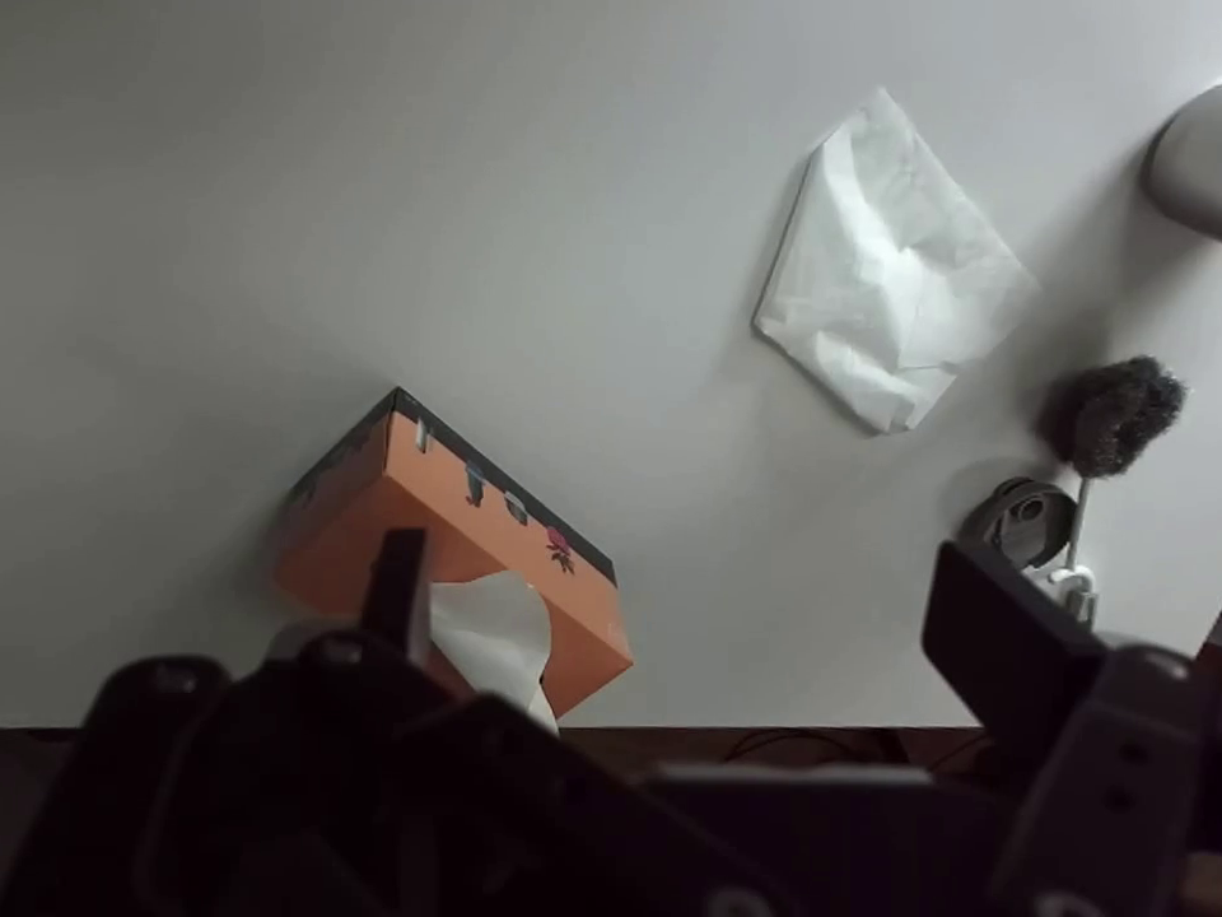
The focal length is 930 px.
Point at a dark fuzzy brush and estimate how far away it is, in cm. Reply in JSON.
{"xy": [1118, 409], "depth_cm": 65.7}
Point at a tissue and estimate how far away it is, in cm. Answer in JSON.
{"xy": [903, 291], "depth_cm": 64.6}
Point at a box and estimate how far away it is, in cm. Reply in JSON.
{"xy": [405, 479], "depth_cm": 57.8}
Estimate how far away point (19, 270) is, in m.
0.608
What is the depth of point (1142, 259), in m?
0.651
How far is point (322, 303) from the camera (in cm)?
63.3
